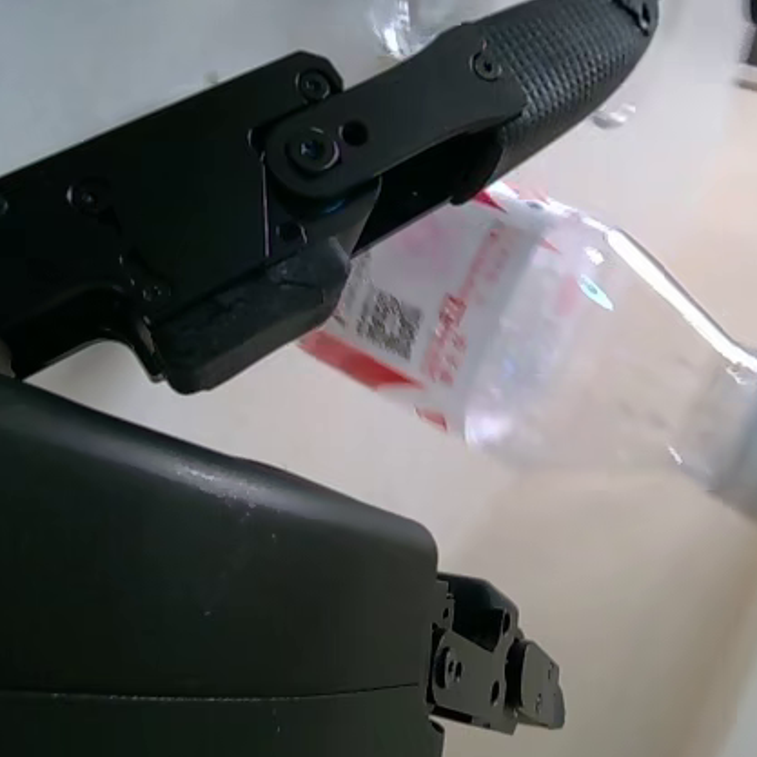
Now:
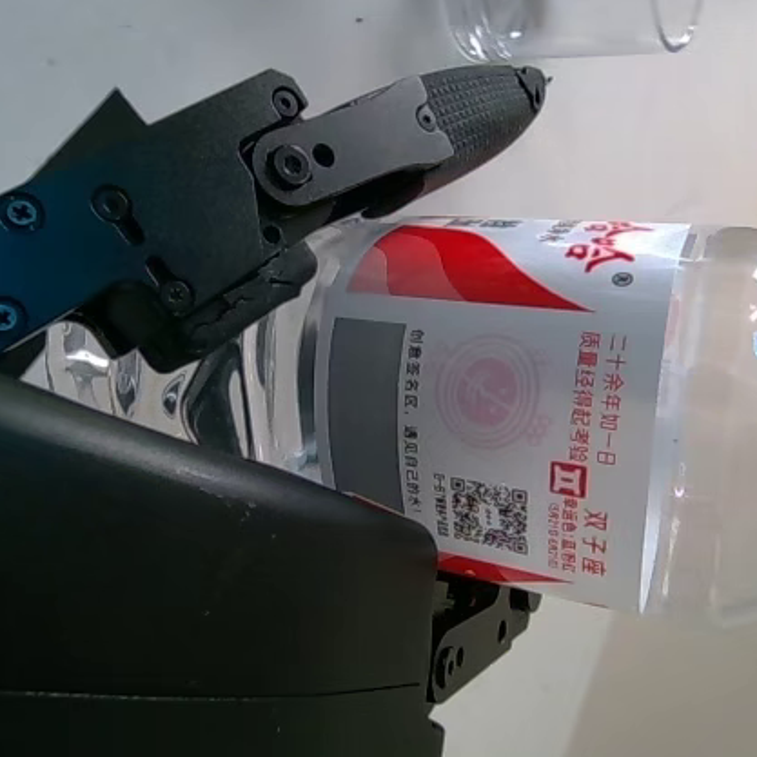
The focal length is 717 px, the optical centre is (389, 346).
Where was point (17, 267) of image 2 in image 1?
moved
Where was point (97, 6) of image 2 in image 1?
out of view
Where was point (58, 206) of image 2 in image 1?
on the gripper
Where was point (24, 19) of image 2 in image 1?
out of view
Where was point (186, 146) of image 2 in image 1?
on the gripper
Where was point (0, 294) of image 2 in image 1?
on the gripper
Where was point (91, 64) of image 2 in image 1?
out of view
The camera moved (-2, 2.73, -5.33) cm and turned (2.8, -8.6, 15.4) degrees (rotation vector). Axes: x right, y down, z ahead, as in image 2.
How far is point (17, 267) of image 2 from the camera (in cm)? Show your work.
Match in image 1: it moved, so can't triangulate
Depth ≈ 7.1 cm
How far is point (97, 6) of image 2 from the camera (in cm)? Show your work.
Match in image 1: out of view, so can't triangulate
Depth ≈ 17.2 cm
